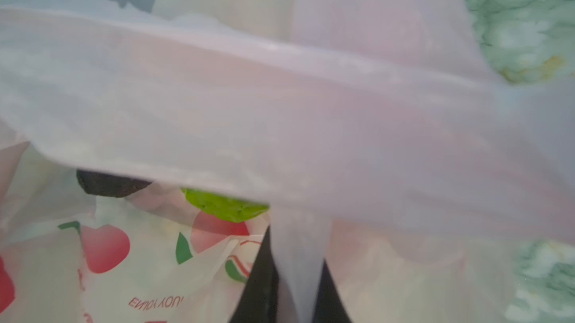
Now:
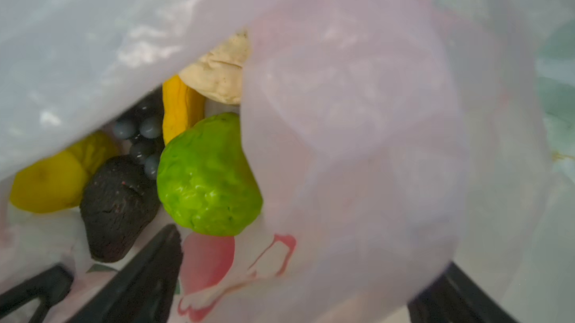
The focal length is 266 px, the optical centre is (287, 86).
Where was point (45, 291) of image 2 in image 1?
moved
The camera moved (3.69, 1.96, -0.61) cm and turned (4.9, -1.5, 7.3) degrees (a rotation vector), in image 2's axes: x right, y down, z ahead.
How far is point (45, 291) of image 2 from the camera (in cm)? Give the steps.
In image 1: it moved, so can't triangulate
Depth ≈ 16.0 cm
